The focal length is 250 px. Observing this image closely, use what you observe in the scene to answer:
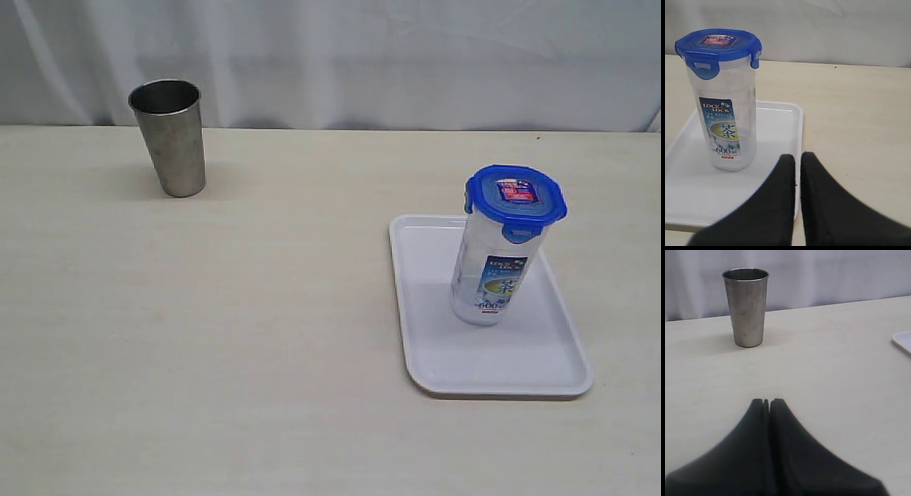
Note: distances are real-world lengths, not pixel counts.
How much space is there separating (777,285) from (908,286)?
0.423m

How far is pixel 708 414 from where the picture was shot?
0.362 m

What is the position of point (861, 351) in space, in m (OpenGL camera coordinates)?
(0.146, 0.043, -0.518)

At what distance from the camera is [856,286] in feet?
2.451

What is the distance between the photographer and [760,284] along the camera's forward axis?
444mm

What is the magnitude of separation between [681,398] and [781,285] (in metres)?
0.420

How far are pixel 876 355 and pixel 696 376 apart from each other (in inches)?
13.57

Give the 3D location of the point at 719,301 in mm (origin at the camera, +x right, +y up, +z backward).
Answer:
(-176, 184, -630)

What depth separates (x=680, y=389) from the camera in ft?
1.325

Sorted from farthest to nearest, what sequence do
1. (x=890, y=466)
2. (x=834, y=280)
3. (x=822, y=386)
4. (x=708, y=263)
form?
(x=834, y=280)
(x=708, y=263)
(x=822, y=386)
(x=890, y=466)

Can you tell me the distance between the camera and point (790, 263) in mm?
644

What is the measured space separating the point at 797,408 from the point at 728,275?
0.955 feet

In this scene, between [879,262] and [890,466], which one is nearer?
[890,466]

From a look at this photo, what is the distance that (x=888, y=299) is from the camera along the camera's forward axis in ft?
2.524

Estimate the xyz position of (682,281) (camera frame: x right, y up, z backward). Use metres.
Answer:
(-0.248, 0.215, -0.573)

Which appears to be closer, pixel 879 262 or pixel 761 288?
pixel 761 288

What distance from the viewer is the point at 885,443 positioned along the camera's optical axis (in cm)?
33.3

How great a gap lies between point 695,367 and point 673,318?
0.782ft

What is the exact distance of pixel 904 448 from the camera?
0.328 m

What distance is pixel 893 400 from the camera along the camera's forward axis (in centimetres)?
40.0

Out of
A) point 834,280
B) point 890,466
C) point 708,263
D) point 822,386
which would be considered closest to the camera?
point 890,466

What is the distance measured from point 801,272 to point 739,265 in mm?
168

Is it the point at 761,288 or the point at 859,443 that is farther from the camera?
the point at 761,288
